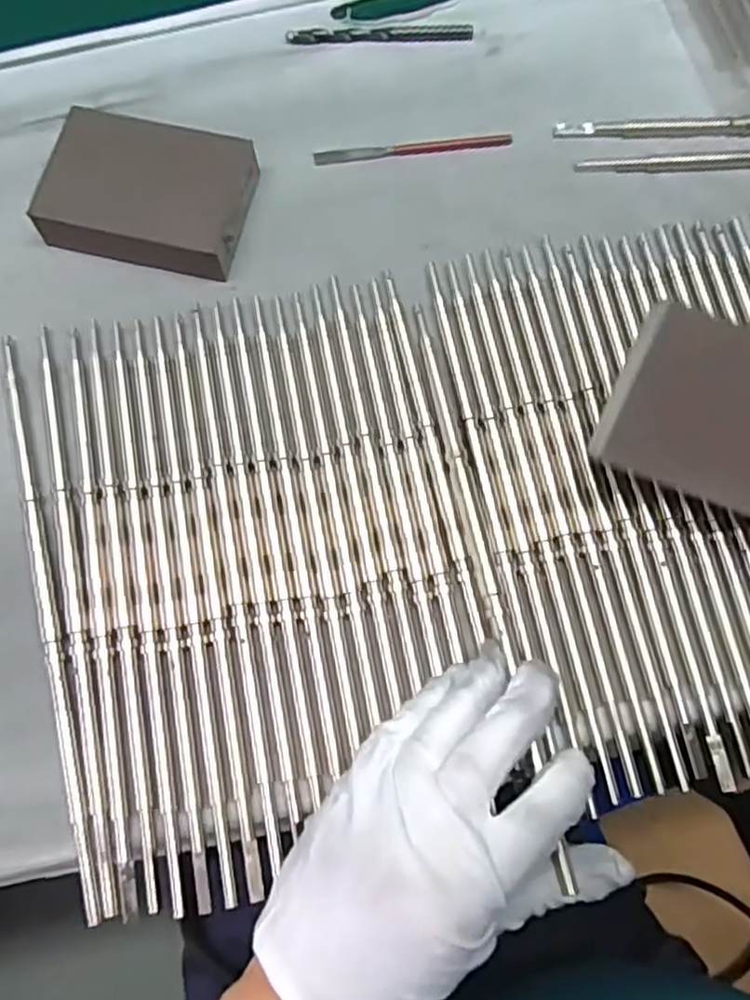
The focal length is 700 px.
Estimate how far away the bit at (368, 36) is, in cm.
40.6
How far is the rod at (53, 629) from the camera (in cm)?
30.8
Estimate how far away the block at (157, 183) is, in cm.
35.8
